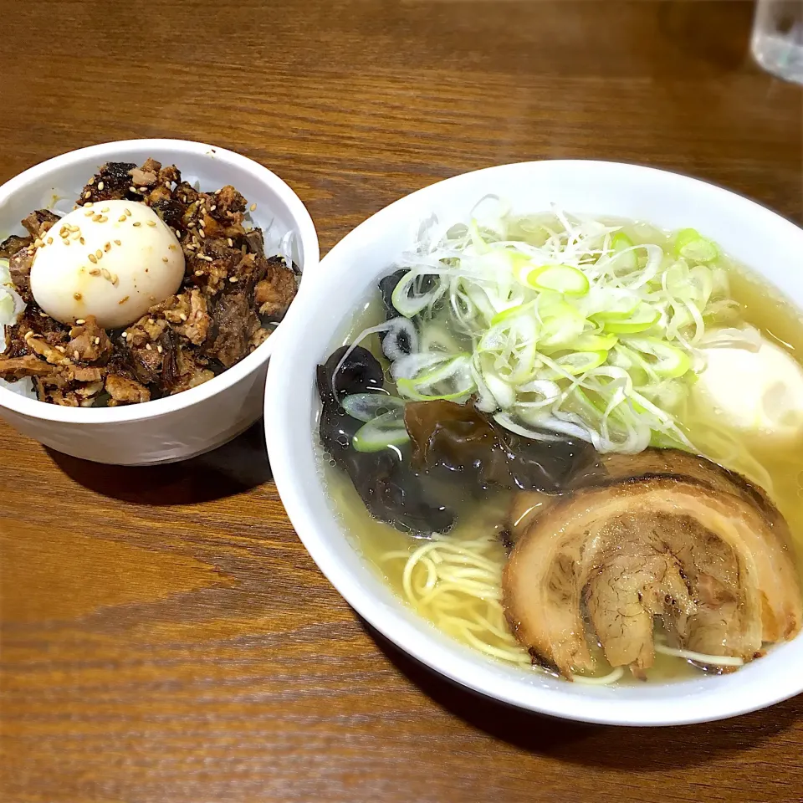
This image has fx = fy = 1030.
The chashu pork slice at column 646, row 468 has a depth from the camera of 0.34 m.
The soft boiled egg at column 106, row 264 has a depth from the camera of 0.36 m.
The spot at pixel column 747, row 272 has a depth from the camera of 0.40 m.
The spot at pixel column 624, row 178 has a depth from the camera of 0.39 m.
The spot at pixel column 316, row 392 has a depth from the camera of 0.36 m.
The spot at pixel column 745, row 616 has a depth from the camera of 0.32 m.
